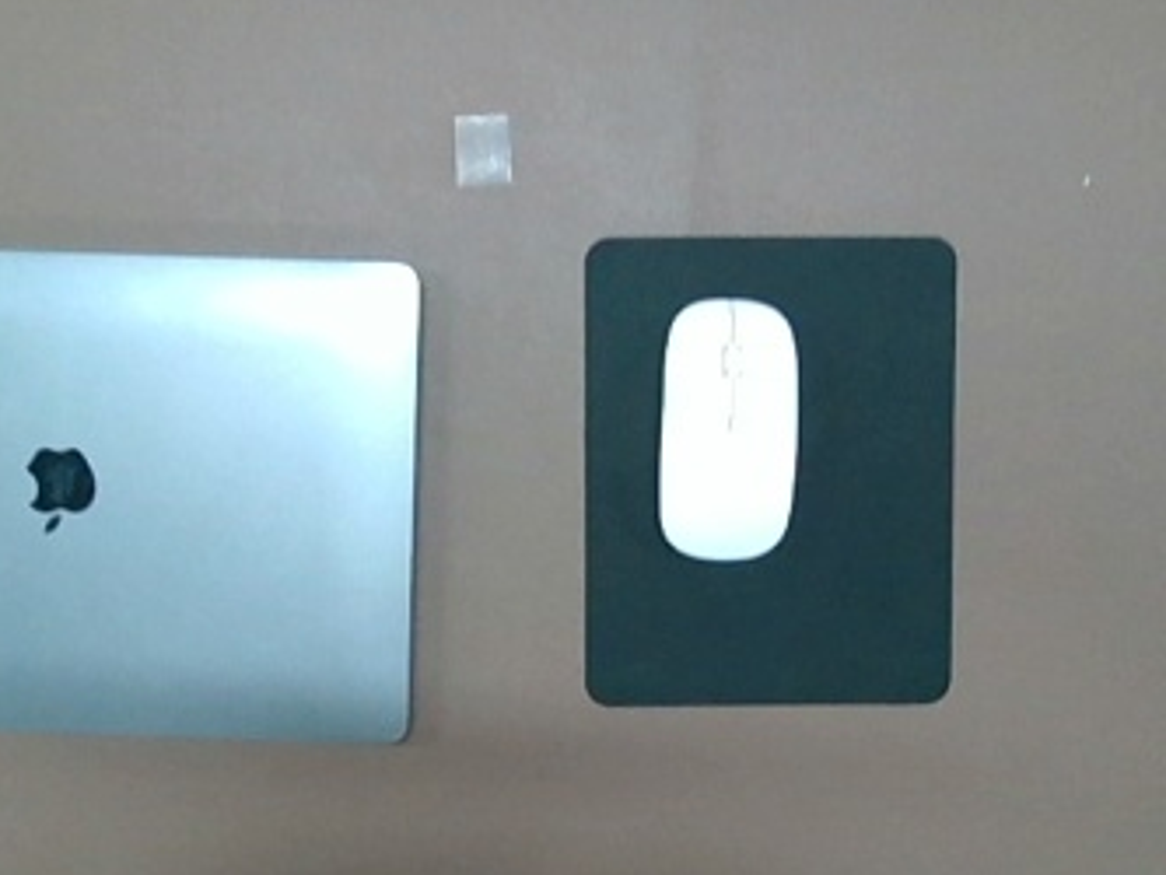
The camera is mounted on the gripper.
The real-world length of the white mouse at (726,365) comes to approximately 12 cm.
The white mouse at (726,365) lies at roughly 60 cm from the camera.
Measured across, the white mouse at (726,365) comes to 6 cm.
In camera coordinates, the laptop at (89,495) has a depth of 59 cm.
